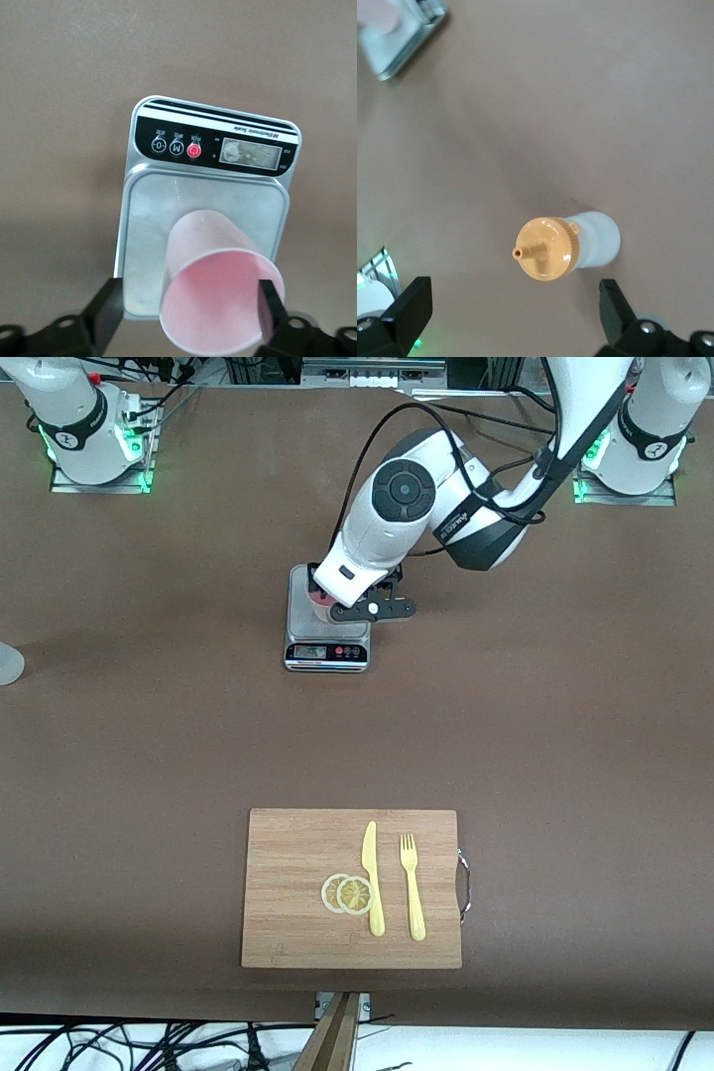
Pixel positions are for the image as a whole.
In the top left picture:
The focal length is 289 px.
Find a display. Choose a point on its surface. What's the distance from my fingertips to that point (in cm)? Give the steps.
Where the fingertips would meet: at (191, 290), depth ~ 16.4 cm
Display: at (248, 152), depth ~ 25.1 cm
Forward = object depth - fingertip depth = 25.1 - 16.4 = 8.7 cm
Right of the fingertips ~ 4.4 cm
Down from the fingertips ~ -8.8 cm
Straight-line distance = sqrt(forward**2 + right**2 + down**2) = sqrt(8.7**2 + 4.4**2 + (-8.8)**2) = 13.1 cm
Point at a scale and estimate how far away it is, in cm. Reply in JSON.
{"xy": [204, 193], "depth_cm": 24.4}
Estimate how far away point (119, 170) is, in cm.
25.5
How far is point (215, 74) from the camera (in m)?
0.245
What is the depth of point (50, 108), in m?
0.228
